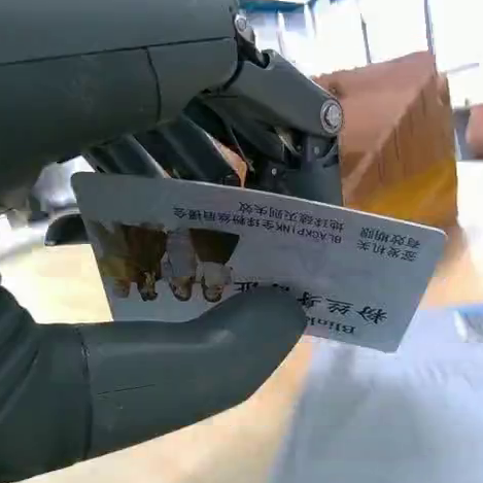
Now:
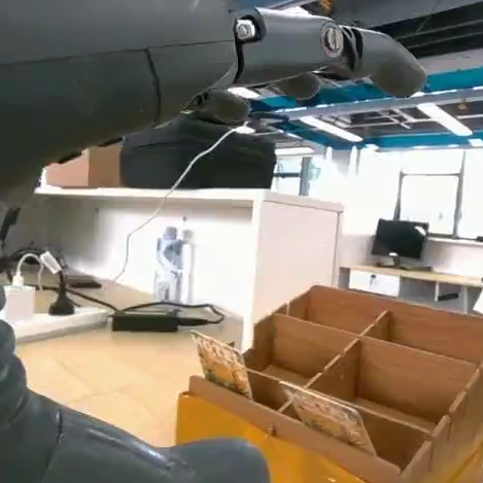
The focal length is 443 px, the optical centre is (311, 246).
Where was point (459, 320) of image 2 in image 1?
[394, 65]
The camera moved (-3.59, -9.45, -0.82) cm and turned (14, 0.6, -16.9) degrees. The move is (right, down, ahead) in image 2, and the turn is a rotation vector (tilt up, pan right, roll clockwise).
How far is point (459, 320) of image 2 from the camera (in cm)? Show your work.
In image 1: (394, 65)
Lens distortion: small
Corrected for the turn = (394, 65) rotated by (-14, -0.6, 16.9) degrees = (415, 209)
Parallax in y = 209 - 320 = -111 px
Pixels from centre = 209 - 246 = -37 px
Depth = (focal length * move down - pixels from centre * move ahead) / parallax = (443 * (-9.45) - (-37) * (-0.82)) / (-111) = (-4186.35 - 30.34) / (-111) = -4216.69 / (-111) = 38.0 cm
